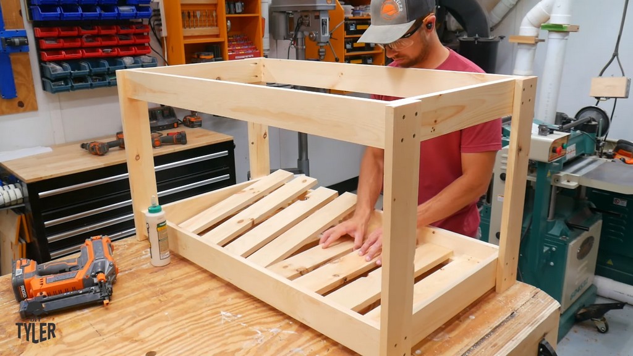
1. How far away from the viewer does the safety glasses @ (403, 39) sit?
214.9cm
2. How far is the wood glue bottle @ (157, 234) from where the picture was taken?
203.3cm
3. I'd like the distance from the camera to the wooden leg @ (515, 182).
182.2cm
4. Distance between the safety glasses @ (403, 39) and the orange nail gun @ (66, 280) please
118.2cm
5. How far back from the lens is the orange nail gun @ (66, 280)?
187.8cm
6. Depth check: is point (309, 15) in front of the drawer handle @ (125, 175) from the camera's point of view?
no
